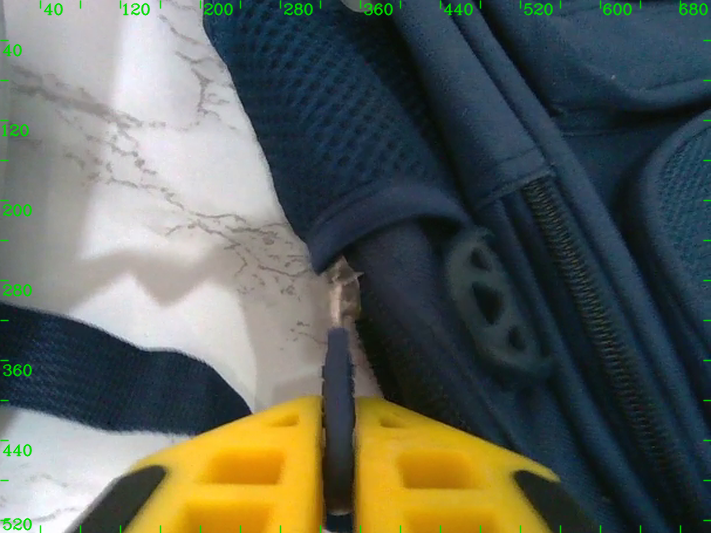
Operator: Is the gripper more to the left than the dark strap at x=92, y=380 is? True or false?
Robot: False.
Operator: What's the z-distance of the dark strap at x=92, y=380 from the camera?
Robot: 118 millimeters.
